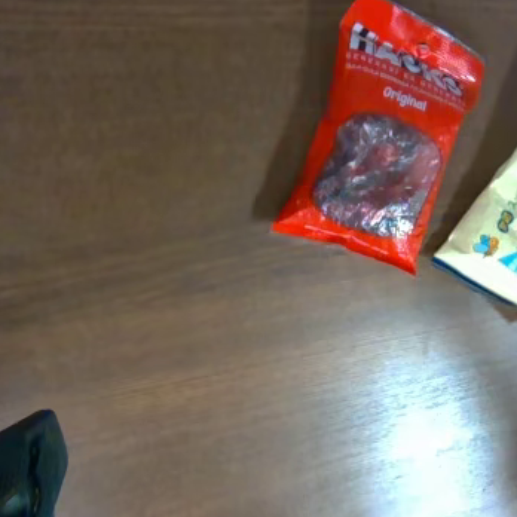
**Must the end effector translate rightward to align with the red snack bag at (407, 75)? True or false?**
True

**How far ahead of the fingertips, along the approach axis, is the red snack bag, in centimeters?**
About 26.3 cm

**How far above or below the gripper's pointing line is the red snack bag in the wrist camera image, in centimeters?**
Up 4.5 cm

